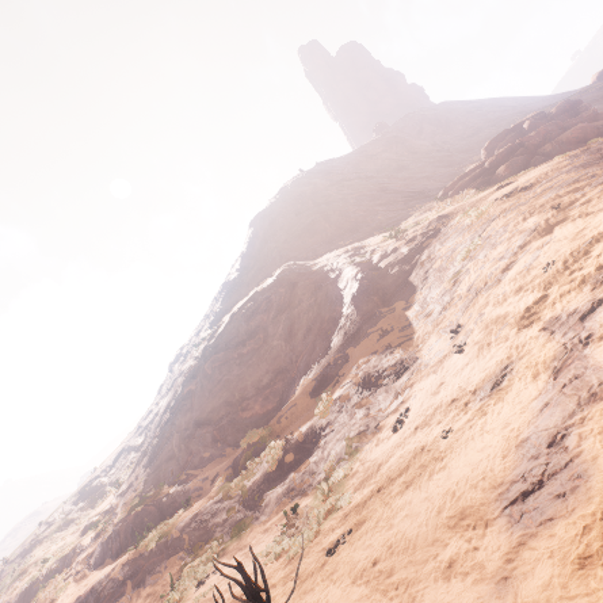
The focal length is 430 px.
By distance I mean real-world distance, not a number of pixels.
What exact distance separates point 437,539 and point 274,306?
21.2 metres

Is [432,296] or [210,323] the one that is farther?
[210,323]

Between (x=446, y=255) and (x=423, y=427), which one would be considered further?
(x=446, y=255)

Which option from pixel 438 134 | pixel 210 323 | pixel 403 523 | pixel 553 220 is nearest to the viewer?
pixel 403 523

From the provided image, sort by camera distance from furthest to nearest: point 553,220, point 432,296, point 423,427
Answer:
point 432,296 > point 553,220 > point 423,427

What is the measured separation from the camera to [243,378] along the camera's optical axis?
26.3 metres

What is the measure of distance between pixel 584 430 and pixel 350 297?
643 inches

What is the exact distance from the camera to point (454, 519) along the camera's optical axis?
262 inches

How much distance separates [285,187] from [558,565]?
48238 mm

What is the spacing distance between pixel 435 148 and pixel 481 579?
60981 mm

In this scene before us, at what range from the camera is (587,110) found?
30041 mm

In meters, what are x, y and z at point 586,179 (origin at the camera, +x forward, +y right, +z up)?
(14.05, 9.88, 4.25)

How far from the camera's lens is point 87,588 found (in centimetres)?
2020

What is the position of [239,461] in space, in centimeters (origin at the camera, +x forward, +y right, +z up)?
(1928, -259, -681)

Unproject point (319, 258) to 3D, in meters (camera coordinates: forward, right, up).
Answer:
(32.54, 1.42, 3.34)

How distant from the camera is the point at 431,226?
69.2 ft

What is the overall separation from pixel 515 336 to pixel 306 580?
695cm

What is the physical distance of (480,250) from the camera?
51.3 ft

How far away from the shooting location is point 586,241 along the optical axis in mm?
10567

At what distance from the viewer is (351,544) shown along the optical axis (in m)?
8.79

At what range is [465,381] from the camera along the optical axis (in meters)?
10.7

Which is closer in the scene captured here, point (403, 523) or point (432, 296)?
point (403, 523)

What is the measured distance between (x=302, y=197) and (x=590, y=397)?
40396 mm
